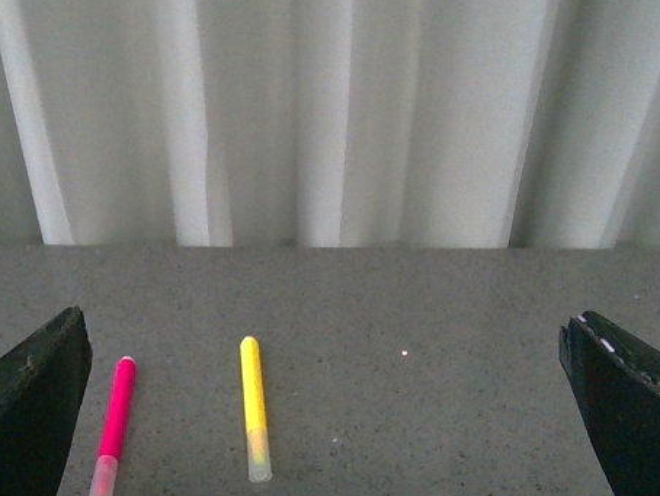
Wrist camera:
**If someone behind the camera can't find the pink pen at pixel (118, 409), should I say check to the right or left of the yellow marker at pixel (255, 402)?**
Left

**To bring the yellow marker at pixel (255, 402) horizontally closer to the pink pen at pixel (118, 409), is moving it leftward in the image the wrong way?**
No

